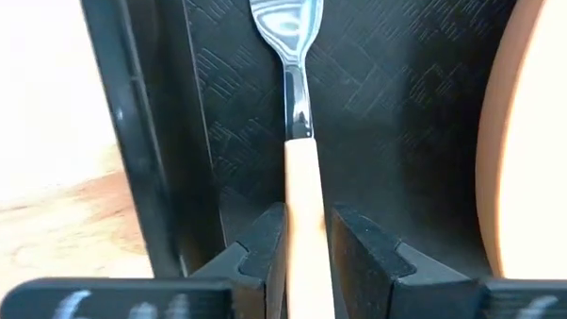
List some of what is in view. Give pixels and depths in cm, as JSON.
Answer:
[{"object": "fork", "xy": [297, 114], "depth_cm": 10.2}]

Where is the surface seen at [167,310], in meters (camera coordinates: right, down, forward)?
(-0.014, 0.018, 0.035)

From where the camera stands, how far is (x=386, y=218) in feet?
0.426

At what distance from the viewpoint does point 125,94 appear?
0.079 metres

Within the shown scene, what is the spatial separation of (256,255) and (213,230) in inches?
2.04

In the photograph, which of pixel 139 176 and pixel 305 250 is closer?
pixel 139 176

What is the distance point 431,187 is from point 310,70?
0.238 feet

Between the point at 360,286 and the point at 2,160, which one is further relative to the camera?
the point at 2,160

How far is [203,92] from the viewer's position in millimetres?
102

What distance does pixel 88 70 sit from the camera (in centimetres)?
9.6

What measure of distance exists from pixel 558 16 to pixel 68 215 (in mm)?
162

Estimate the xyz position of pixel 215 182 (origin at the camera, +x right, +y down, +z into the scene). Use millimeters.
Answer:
(-25, 8, 111)

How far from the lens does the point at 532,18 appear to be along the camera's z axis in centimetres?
8.1

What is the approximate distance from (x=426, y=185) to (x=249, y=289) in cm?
11.3

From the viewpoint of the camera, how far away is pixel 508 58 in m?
0.088

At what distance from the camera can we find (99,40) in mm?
75

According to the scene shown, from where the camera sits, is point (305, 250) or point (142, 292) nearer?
point (142, 292)

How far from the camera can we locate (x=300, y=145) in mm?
103
